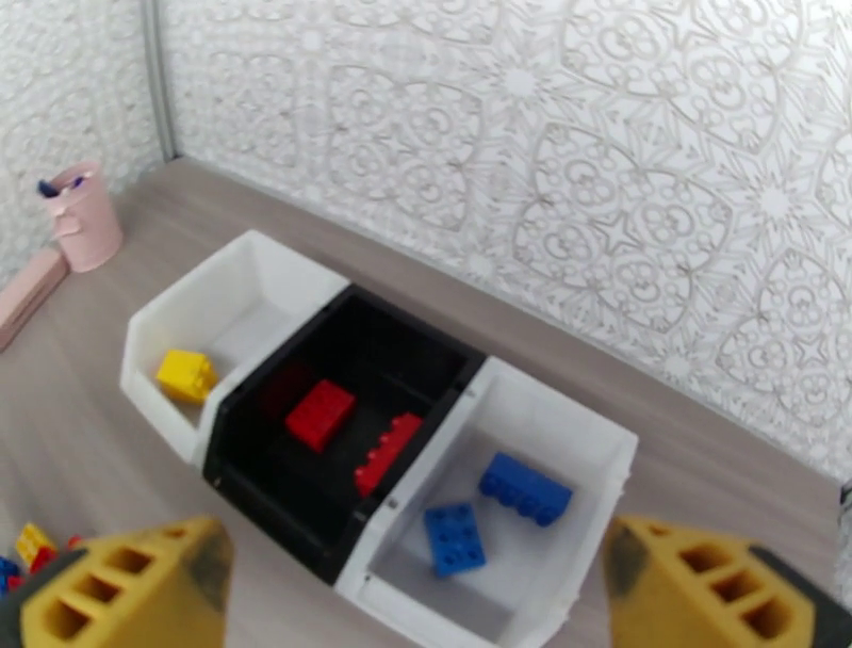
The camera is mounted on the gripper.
Question: What lateral offset separates the black bin at (230, 468) from the gripper's fingertips?
A. 12.8 cm to the right B. 12.8 cm to the left
Answer: B

Question: Give the along-axis distance from the fingertip plane to the black bin at (230, 468).
A. 13.4 cm B. 9.0 cm
Answer: A

